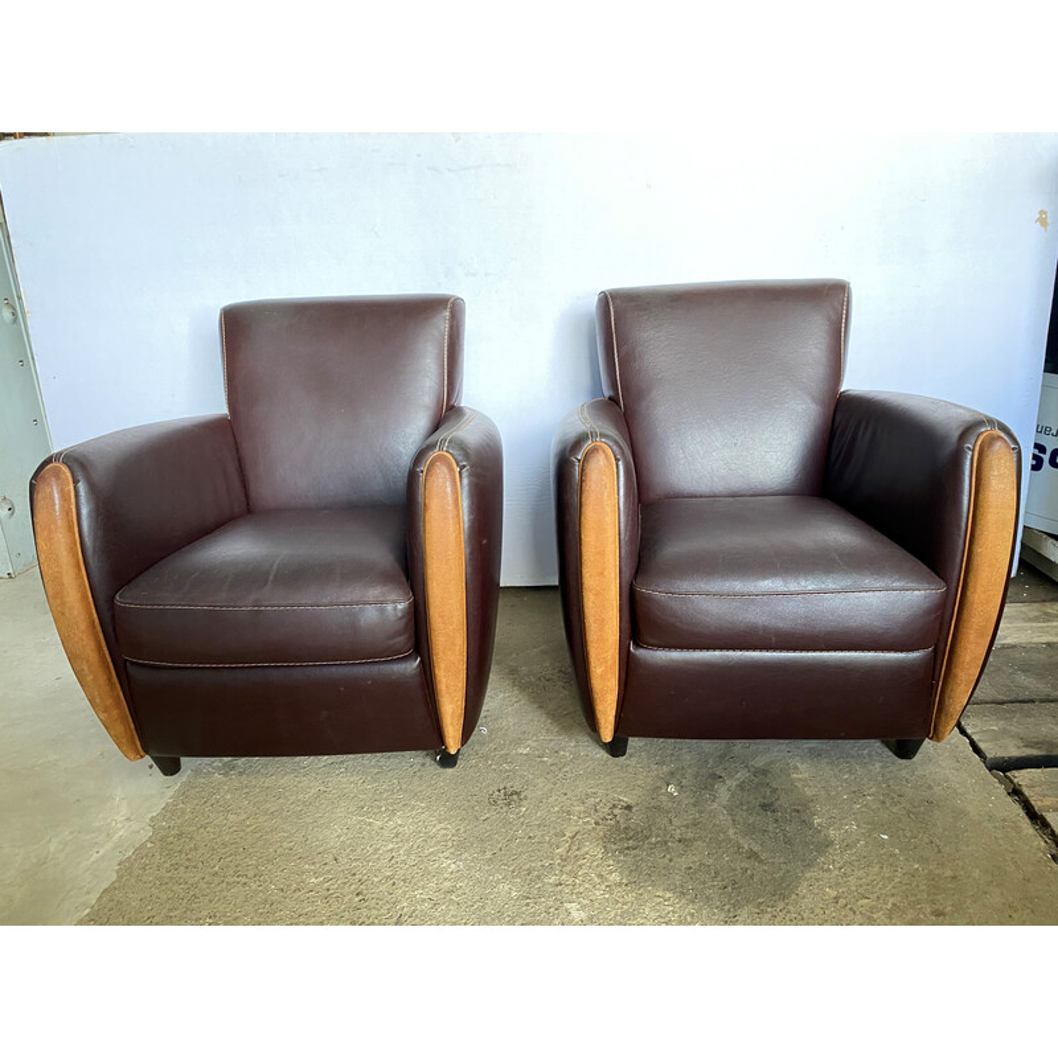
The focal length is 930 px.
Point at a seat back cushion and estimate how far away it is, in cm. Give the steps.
Location: (726, 382)
Opposite edges: (602, 377), (840, 385)
Span in the image = √((840 - 602)² + (385 - 377)²) = 238 px
Real span ≈ 50.7 cm
Distance from the camera = focal length × real span / span in the image = 930 × 50.7 / 238 = 198.1 cm
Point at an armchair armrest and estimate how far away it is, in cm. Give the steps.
Location: (935, 513)
Opposite edges: (898, 394), (964, 706)
Span in the image = √((964 - 898)² + (706 - 394)²) = 319 px
Real span ≈ 53.5 cm
Distance from the camera = focal length × real span / span in the image = 930 × 53.5 / 319 = 156.0 cm
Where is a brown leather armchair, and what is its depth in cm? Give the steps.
Location: (771, 527)
Opposite edges: (597, 308), (954, 725)
Span in the image = √((954 - 597)² + (725 - 308)²) = 549 px
Real span ≈ 94.4 cm
Distance from the camera = focal length × real span / span in the image = 930 × 94.4 / 549 = 159.9 cm
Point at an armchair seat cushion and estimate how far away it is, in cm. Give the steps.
Location: (778, 578)
Opposite edges: (640, 565), (942, 597)
Span in the image = √((942 - 640)² + (597 - 565)²) = 304 px
Real span ≈ 50.3 cm
Distance from the camera = focal length × real span / span in the image = 930 × 50.3 / 304 = 153.9 cm
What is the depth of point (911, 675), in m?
1.572
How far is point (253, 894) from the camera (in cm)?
145.5
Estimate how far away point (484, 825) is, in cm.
158.4
